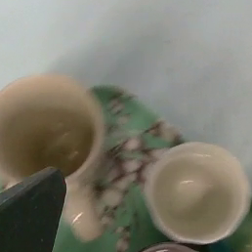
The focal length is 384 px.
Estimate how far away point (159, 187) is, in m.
0.329
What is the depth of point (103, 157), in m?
0.429
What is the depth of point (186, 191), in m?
0.351
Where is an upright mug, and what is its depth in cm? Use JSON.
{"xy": [193, 191], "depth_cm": 34.9}
